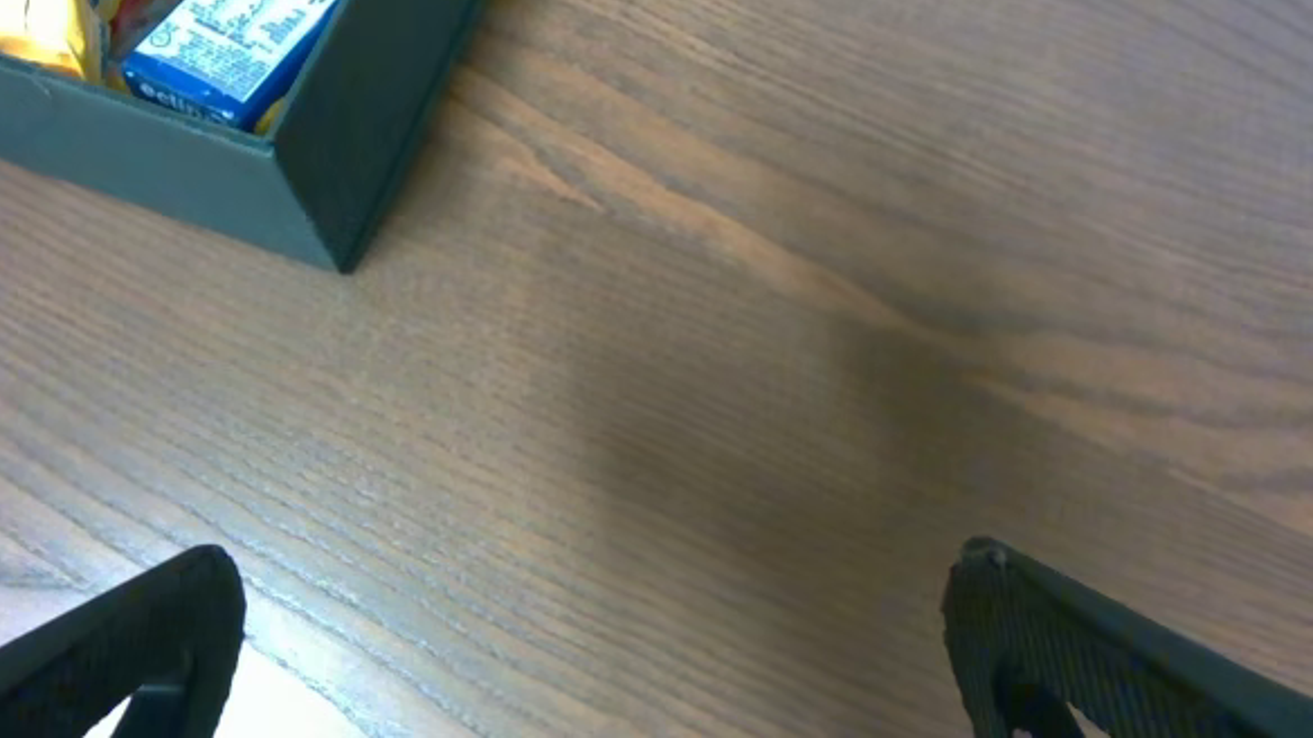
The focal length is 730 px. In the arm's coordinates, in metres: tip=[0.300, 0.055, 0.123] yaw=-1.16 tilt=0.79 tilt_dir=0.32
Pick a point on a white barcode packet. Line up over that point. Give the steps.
White barcode packet: at (216, 61)
Going straight down, the gripper lands at: (547, 600)
Offset right in the image: about -0.094 m
Offset up in the image: about 0.134 m
Image right, in the arm's axes = (cos(yaw), sin(yaw)) = (cos(-1.16), sin(-1.16)) = (0.399, -0.917)
Image up, in the arm's axes = (-sin(yaw), cos(yaw)) = (0.917, 0.399)
Move = offset right * image right + offset up * image up = -0.094 * (0.399, -0.917) + 0.134 * (0.917, 0.399) = (0.085, 0.140) m
Goal = tip + move = (0.300, 0.055) + (0.085, 0.140) = (0.385, 0.195) m
Distance to move = sqrt(0.085^2 + 0.140^2) = 0.164 m
Already lined up (within 0.02 m)? 0.164 >= 0.02, so no
